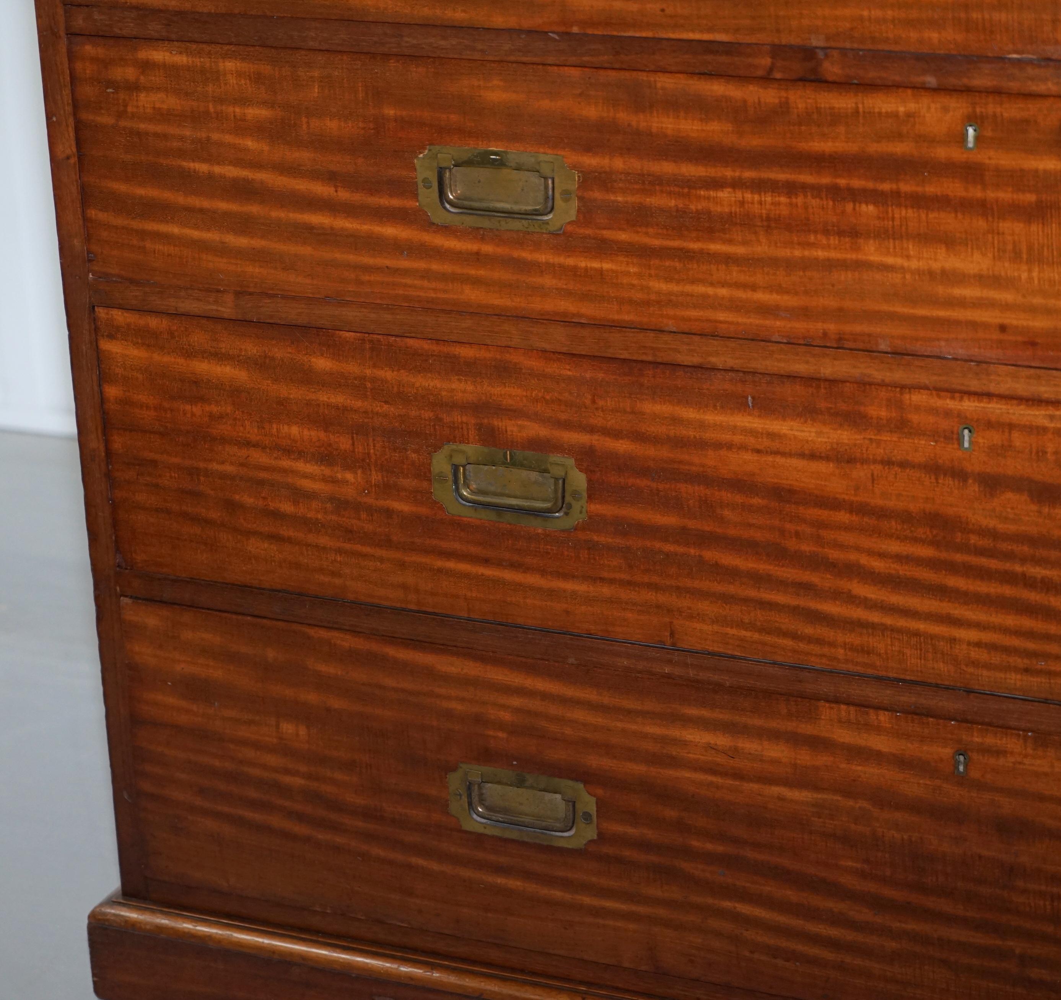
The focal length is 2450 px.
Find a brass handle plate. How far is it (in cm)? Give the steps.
Location: (497, 189)
Opposite edges: (418, 180), (577, 199)
Span in pixels = √((577 − 418)² + (199 − 180)²) = 160 px
True span ≈ 11.0 cm
Distance from the camera = focal length × true span / span in pixels = 2450 × 11.0 / 160 = 168.4 cm
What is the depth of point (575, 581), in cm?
176.6
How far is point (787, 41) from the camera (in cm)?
158.9
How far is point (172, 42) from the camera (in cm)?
172.2
